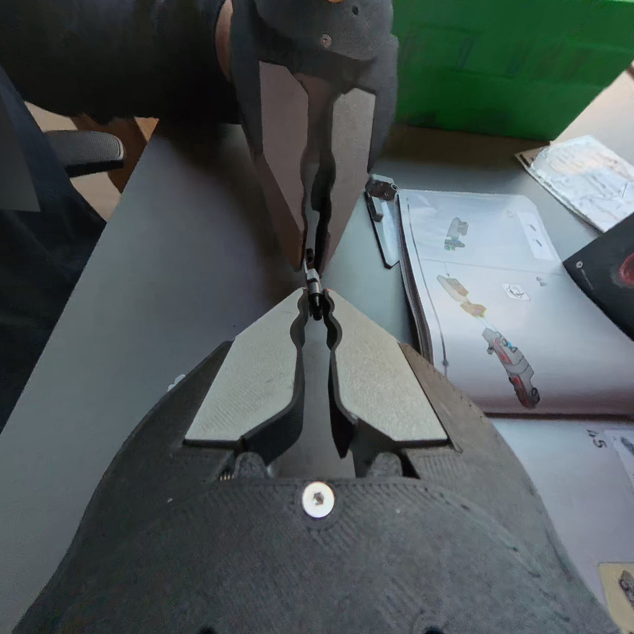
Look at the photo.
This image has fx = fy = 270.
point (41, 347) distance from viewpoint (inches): 7.9
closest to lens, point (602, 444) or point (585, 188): point (602, 444)
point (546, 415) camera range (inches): 6.2
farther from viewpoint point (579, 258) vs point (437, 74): point (437, 74)
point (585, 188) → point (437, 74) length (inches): 7.0
